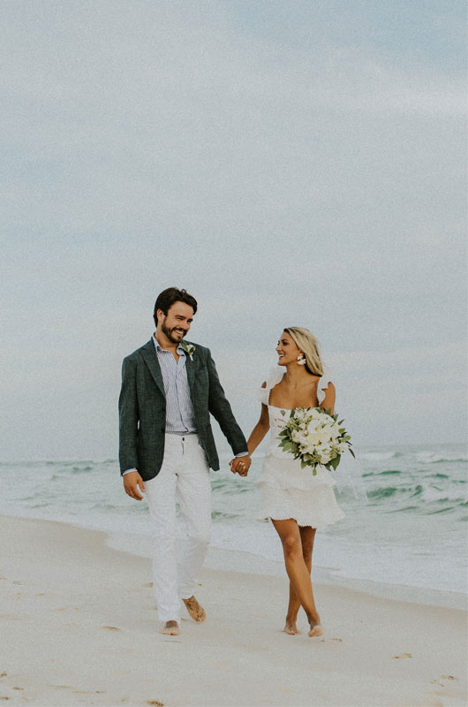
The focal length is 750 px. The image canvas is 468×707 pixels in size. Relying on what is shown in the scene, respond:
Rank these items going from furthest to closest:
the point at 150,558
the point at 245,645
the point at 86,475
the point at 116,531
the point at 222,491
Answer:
the point at 86,475 > the point at 222,491 > the point at 116,531 > the point at 150,558 > the point at 245,645

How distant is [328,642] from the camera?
5.00 m

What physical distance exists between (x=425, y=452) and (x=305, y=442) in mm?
39324

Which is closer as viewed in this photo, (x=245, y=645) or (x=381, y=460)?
(x=245, y=645)

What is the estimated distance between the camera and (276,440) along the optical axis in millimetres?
4965

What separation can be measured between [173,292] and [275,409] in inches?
41.1

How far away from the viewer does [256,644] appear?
185 inches

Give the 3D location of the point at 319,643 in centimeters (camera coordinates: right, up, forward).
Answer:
(55, -188, 483)

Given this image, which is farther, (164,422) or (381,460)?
(381,460)

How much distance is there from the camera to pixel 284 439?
4801 millimetres

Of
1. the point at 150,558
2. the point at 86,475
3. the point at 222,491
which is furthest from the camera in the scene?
the point at 86,475

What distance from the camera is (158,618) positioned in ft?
17.2

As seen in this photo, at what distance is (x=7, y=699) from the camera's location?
314 cm

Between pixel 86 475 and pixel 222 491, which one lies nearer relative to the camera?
pixel 222 491

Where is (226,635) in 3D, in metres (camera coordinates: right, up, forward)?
(-0.05, -1.87, 4.96)

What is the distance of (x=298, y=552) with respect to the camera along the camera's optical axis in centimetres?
480

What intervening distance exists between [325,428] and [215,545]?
6174 mm

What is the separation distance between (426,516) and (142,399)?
10221 mm

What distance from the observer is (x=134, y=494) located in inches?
188

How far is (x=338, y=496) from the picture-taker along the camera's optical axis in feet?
57.4

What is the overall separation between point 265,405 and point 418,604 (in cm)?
285

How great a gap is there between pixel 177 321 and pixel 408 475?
61.9 feet

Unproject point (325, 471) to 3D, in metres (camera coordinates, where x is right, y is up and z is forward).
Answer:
(0.61, -0.79, 5.00)
